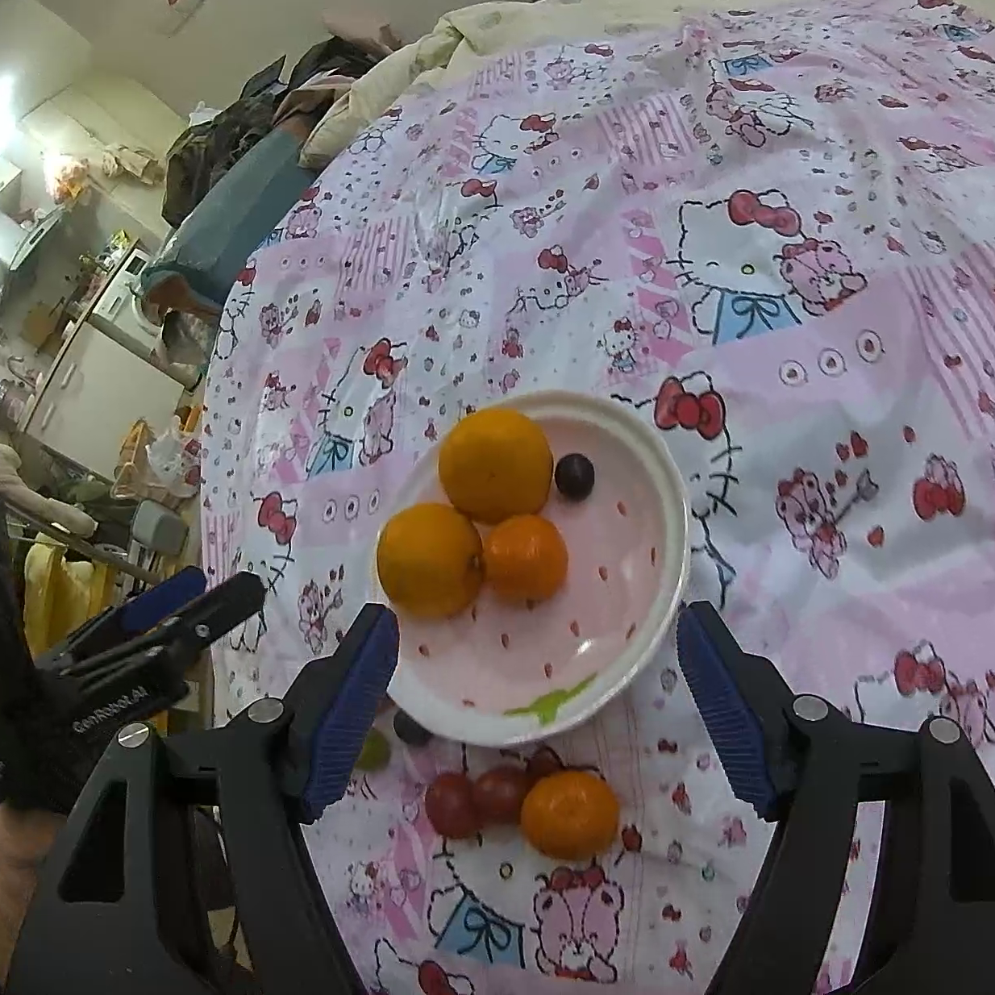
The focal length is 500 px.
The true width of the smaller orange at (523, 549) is 1.6 inches.
